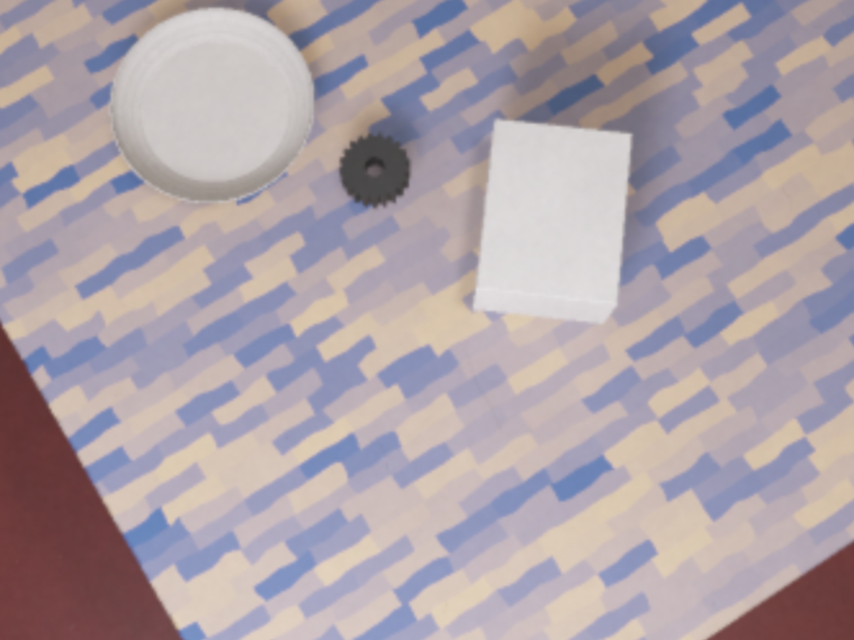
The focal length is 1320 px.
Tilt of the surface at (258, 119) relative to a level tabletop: 0°
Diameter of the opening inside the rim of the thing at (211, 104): 14.6 cm
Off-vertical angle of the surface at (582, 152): 90°
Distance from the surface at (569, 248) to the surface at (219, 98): 28.8 cm
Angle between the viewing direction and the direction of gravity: 10°
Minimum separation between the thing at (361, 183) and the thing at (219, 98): 2.8 cm
